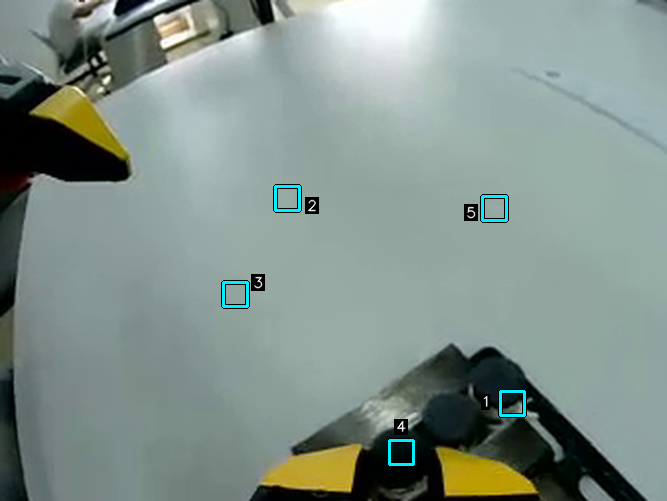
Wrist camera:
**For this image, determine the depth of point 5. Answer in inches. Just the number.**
10.8

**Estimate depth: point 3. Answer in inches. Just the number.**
10.4

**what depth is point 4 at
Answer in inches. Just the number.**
4.6

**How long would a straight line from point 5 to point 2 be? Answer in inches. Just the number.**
6.1

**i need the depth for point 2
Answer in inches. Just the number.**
12.6

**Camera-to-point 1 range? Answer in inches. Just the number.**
4.9

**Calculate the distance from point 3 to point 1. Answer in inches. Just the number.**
7.3

